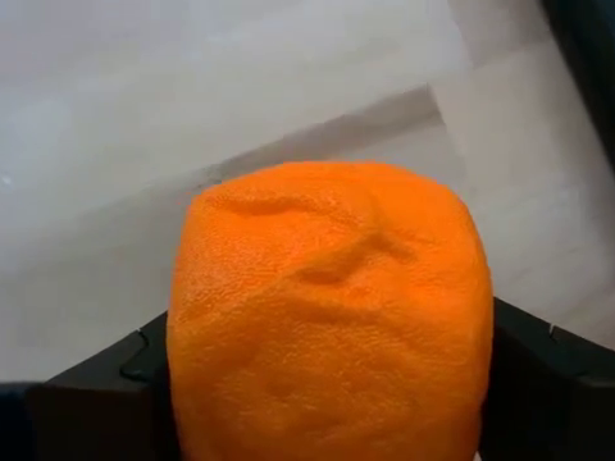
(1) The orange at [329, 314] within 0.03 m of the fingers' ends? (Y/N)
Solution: N.
